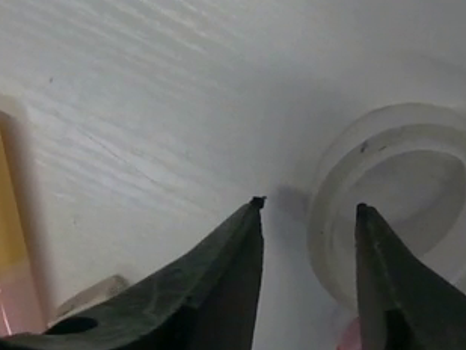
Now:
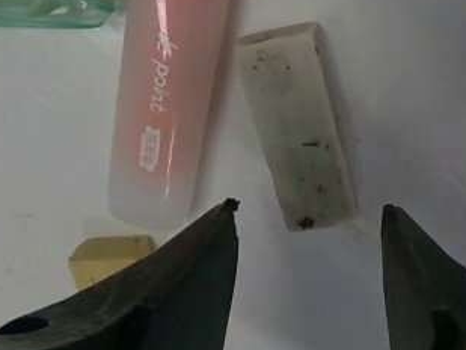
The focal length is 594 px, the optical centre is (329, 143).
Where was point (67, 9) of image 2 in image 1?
out of view
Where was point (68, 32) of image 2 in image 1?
out of view
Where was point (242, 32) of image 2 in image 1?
[58, 301]
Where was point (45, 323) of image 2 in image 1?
on the gripper
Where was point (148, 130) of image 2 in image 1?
out of view
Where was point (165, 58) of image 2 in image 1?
out of view
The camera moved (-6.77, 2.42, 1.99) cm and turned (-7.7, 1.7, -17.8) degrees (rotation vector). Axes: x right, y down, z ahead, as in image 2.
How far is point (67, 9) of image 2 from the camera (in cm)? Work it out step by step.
In image 1: out of view, so can't triangulate
Depth by eye ≈ 14.3 cm
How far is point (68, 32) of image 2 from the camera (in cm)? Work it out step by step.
In image 1: out of view, so can't triangulate
Depth by eye ≈ 15.5 cm
